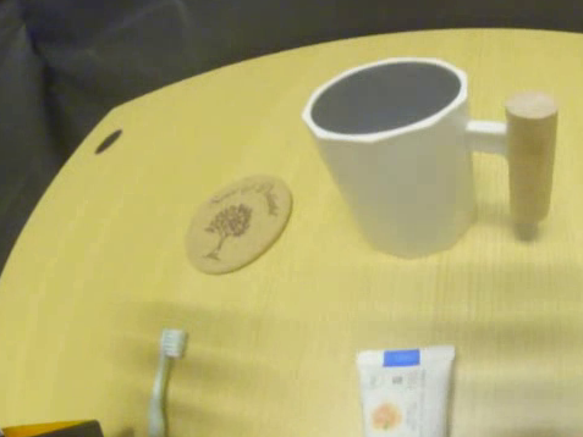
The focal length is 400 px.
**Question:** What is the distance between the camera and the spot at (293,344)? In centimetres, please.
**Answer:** The camera is separated from the spot at (293,344) by 23.0 centimetres.

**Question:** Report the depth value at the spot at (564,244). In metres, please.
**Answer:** The distance from the camera to the spot at (564,244) is 0.196 metres.

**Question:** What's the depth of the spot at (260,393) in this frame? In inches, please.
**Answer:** The distance between the lens and the spot at (260,393) is 8.5 inches.

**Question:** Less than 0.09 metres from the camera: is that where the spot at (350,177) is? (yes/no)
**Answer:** No.

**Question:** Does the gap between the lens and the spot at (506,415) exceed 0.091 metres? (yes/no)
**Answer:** Yes.

